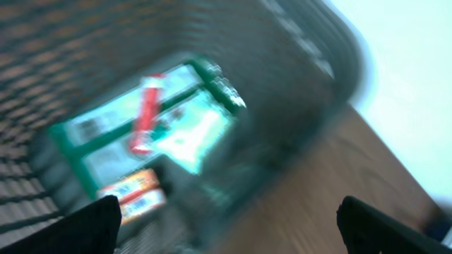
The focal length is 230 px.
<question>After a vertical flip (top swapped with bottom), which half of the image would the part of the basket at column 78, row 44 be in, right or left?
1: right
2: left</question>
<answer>2</answer>
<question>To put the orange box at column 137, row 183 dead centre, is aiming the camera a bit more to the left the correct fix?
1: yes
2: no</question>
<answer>1</answer>
